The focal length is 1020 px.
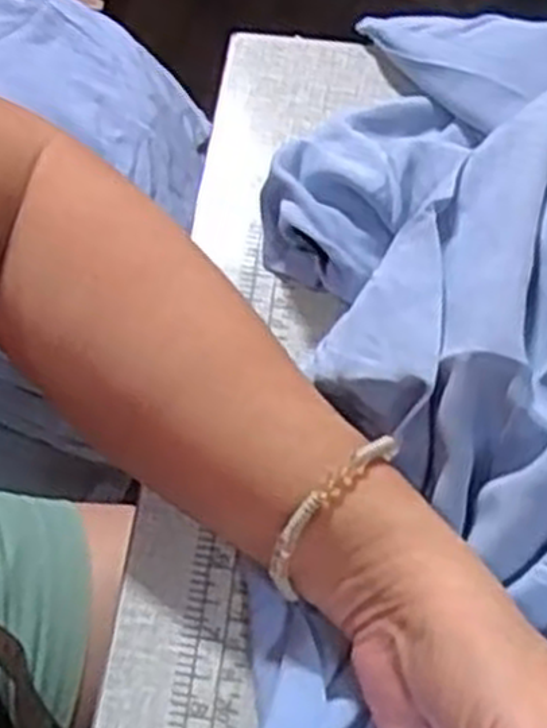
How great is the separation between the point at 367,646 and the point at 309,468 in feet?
0.186

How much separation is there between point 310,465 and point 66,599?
0.282 metres

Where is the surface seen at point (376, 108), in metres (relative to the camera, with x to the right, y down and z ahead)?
(0.048, -0.118, 0.467)

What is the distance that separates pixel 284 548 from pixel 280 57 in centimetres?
27.2

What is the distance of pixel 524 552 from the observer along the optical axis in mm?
335

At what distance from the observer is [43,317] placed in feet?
1.156

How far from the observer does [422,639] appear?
301 millimetres

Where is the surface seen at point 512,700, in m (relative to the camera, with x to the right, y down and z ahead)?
(0.062, 0.088, 0.278)

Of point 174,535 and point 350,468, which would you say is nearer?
point 350,468

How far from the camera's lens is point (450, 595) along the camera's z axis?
0.997 ft

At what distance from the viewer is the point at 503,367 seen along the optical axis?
34.1cm

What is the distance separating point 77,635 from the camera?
55.6 cm

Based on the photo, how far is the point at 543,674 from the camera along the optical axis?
28.9 cm

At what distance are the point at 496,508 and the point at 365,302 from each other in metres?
0.088

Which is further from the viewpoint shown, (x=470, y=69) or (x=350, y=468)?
(x=470, y=69)

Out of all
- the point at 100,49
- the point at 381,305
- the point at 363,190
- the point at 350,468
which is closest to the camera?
the point at 350,468

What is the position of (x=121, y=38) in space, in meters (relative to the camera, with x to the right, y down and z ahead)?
(-0.119, -0.255, 0.781)

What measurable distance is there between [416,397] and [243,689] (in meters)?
0.115

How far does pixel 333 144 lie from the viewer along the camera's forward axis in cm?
44.1

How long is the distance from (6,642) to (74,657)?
10.7 cm

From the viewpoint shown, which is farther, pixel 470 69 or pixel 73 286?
pixel 470 69

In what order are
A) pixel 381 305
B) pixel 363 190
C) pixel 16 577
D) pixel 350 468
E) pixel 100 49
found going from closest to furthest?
pixel 350 468
pixel 381 305
pixel 363 190
pixel 16 577
pixel 100 49

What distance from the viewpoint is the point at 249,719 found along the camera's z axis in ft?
1.145
